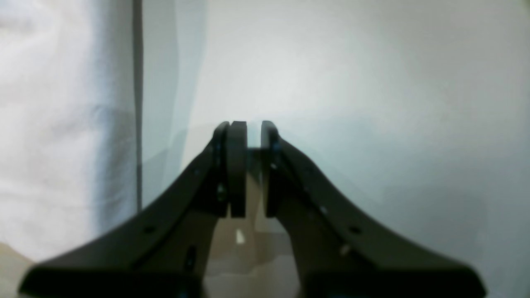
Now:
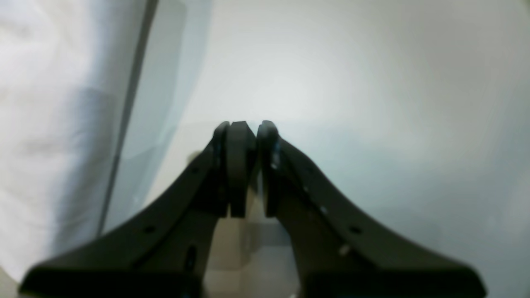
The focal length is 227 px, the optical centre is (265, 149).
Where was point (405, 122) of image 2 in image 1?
[300, 84]
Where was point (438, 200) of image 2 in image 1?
[347, 159]
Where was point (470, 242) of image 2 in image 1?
[390, 197]
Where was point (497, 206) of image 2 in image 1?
[413, 157]
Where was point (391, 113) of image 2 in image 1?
[284, 78]
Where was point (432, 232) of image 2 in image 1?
[348, 191]
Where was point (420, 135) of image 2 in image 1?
[317, 95]
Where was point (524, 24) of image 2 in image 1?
out of view
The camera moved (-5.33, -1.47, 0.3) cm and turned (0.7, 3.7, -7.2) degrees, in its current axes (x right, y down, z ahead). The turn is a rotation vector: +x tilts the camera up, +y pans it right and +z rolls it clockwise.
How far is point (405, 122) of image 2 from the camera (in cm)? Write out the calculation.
Same point in image 1: (300, 84)
Lens distortion: small
Without the rotation = (300, 84) rotated by (-0.7, -3.7, 7.2) degrees = (293, 91)
Shift in x = 293 − 405 = -112 px
Pixels from centre = 293 − 265 = 28 px
Depth = (focal length × move right − pixels from centre × move ahead) ÷ shift = (227 × (-5.33) − 28 × 0.3) ÷ (-112) = (-1209.91 − 8.4) ÷ (-112) = -1218.31 ÷ (-112) = 10.9 cm
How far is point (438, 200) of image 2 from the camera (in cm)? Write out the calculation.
Same point in image 1: (347, 159)
Lens distortion: small
Without the rotation = (347, 159) rotated by (-0.7, -3.7, 7.2) degrees = (329, 171)
Shift in x = 329 − 438 = -109 px
Pixels from centre = 329 − 265 = 64 px
Depth = (focal length × move right − pixels from centre × move ahead) ÷ shift = (227 × (-5.33) − 64 × 0.3) ÷ (-109) = (-1209.91 − 19.2) ÷ (-109) = -1229.11 ÷ (-109) = 11.3 cm
